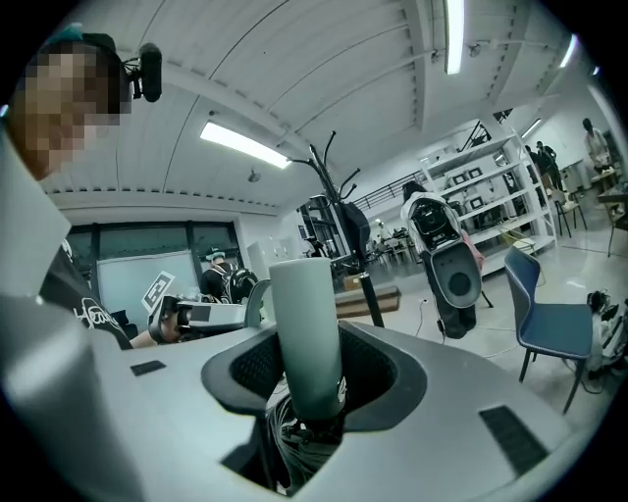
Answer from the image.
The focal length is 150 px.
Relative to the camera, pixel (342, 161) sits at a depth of 2.726m.
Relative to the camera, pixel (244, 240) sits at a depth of 2.889m.
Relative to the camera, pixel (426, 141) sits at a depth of 2.188m.
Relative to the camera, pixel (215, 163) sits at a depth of 1.699m.
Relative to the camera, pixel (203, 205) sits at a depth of 2.254m.
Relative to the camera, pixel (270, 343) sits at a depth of 0.080m.
